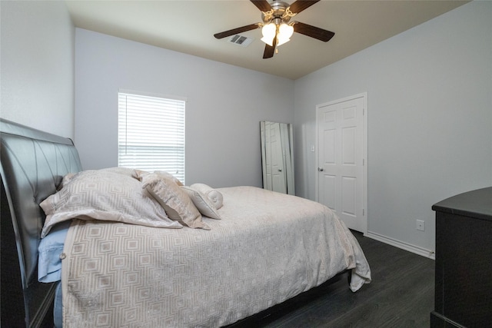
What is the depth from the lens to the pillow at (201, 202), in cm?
151.0
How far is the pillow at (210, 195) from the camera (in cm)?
181.6
